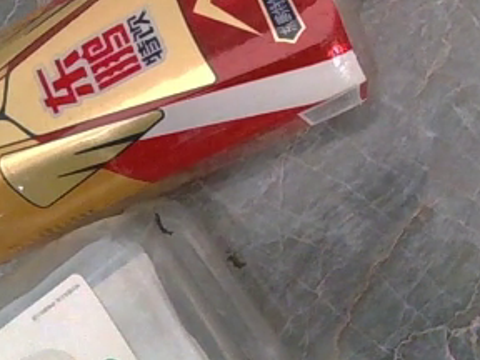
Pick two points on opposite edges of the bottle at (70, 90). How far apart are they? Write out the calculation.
Real size ≈ 6.2 cm
Endpoints: (35, 11), (123, 206)
Size in the image = √((123 − 35)² + (206 − 11)²) = 214 px
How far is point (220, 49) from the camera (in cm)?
17.0
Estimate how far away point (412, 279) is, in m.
0.222
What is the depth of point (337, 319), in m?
0.226
